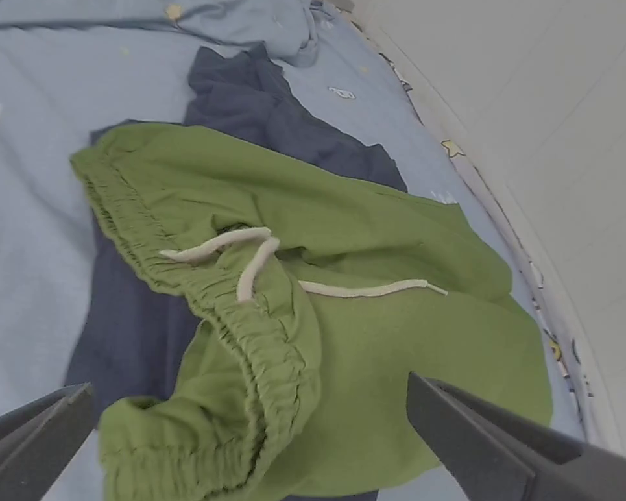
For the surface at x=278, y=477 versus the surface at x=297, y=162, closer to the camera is the surface at x=278, y=477.
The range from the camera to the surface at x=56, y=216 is 8.8 in.
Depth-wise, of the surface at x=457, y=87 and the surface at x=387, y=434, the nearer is the surface at x=387, y=434.
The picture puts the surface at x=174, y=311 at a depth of 8.7 in.
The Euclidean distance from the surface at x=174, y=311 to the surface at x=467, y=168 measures 21.4 in.
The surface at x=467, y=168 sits 22.6 in from the camera.
